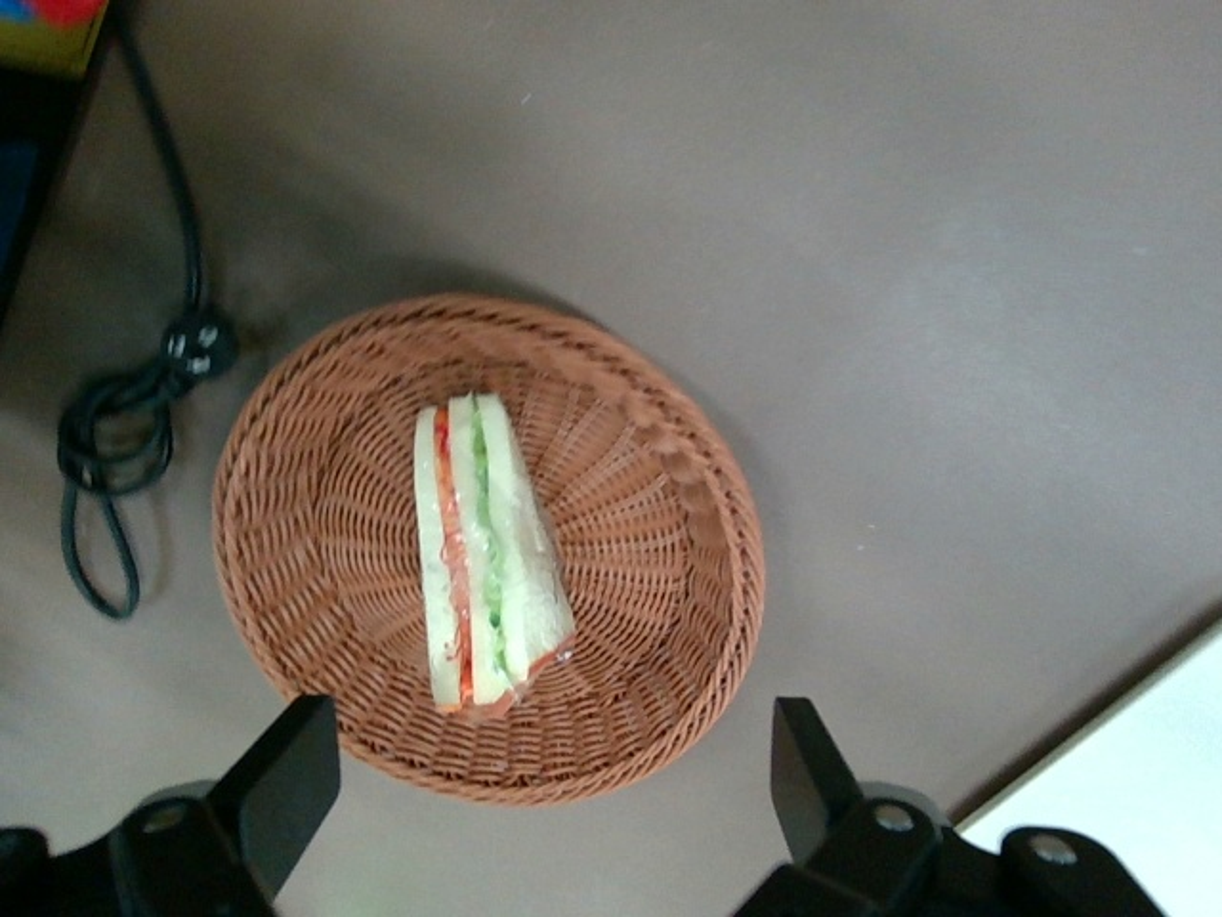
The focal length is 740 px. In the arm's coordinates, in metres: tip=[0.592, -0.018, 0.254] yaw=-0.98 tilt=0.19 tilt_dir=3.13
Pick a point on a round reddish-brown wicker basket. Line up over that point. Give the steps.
Round reddish-brown wicker basket: at (638, 482)
Where the gripper would land: (638, 426)
Gap right in the picture ≈ 0.000 m
Gap up in the picture ≈ -0.032 m
Picture right, in the arm's axes = (cos(yaw), sin(yaw)) = (cos(-0.98), sin(-0.98)) = (0.557, -0.830)
Picture up, in the arm's axes = (-sin(yaw), cos(yaw)) = (0.830, 0.557)
Move = gap right × picture right + gap up × picture up = 0.000 × (0.557, -0.830) + (-0.032) × (0.830, 0.557) = (-0.027, -0.018) m
New position = tip + move = (0.592, -0.018) + (-0.027, -0.018) = (0.565, -0.036) m
Length of the move = √((-0.027)² + (-0.018)²) = 0.032 m
Lined up already (within 0.02 m)? 0.032 ≥ 0.02, so no
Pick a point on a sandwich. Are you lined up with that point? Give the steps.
Sandwich: at (499, 616)
Where the gripper would land: (638, 426)
Gap right in the picture ≈ -0.056 m
Gap up in the picture ≈ -0.064 m
Picture right, in the arm's axes = (cos(yaw), sin(yaw)) = (cos(-0.98), sin(-0.98)) = (0.557, -0.830)
Picture up, in the arm's axes = (-sin(yaw), cos(yaw)) = (0.830, 0.557)
Move = gap right × picture right + gap up × picture up = -0.056 × (0.557, -0.830) + (-0.064) × (0.830, 0.557) = (-0.084, 0.011) m
New position = tip + move = (0.592, -0.018) + (-0.084, 0.011) = (0.508, -0.007) m
Length of the move = √((-0.084)² + 0.011²) = 0.085 m
Lined up (within 0.02 m)? 0.085 ≥ 0.02, so no
